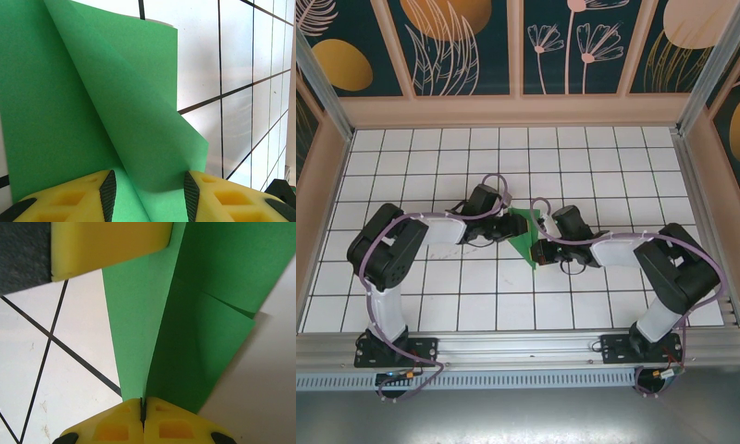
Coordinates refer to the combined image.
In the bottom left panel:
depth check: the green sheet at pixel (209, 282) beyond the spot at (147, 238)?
Yes
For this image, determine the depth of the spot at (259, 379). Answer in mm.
Depth: 80 mm.
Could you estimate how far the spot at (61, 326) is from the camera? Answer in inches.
It's 5.7 in away.
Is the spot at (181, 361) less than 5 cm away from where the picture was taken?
No
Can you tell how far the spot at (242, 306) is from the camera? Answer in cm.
It's about 8.2 cm away.
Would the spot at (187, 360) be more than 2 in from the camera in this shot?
Yes
